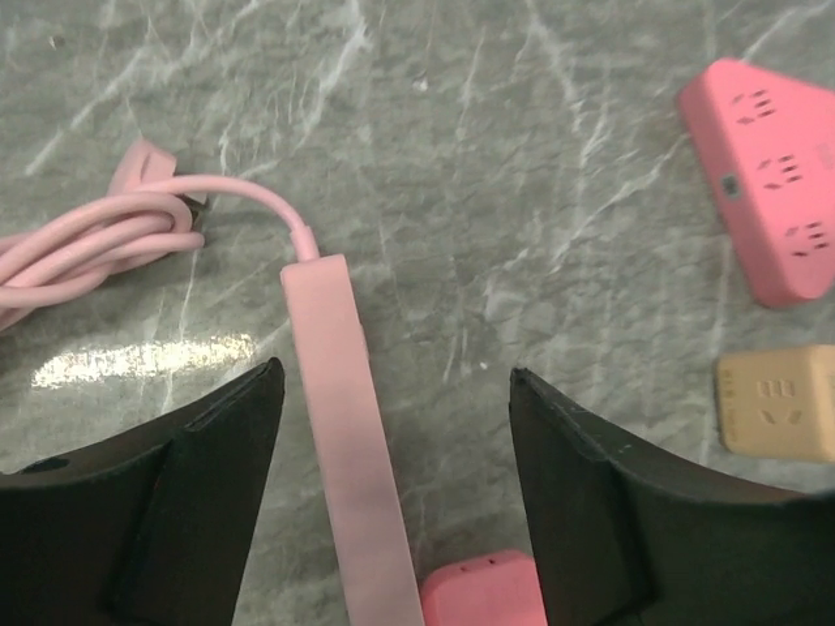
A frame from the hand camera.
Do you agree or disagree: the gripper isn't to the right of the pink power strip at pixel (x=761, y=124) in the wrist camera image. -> Agree.
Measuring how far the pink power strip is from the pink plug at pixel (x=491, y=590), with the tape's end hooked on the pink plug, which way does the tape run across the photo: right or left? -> Right.
